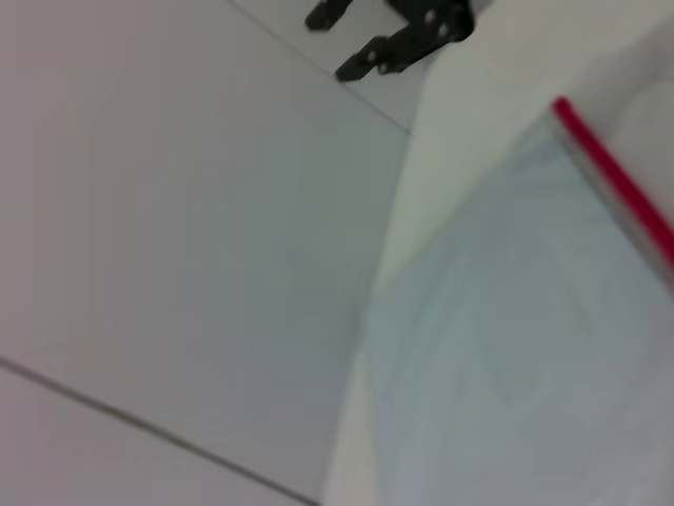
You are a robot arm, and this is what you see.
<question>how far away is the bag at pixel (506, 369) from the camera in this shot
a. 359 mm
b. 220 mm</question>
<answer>a</answer>
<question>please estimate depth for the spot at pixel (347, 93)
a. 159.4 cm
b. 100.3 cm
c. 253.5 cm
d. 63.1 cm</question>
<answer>d</answer>
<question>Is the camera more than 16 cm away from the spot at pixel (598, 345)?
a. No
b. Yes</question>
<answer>b</answer>
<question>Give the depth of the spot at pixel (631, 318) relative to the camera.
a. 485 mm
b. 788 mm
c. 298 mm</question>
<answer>c</answer>
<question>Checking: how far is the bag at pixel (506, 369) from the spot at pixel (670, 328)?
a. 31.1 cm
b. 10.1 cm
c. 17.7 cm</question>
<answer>b</answer>
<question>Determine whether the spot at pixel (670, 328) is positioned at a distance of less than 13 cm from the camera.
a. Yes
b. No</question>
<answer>b</answer>
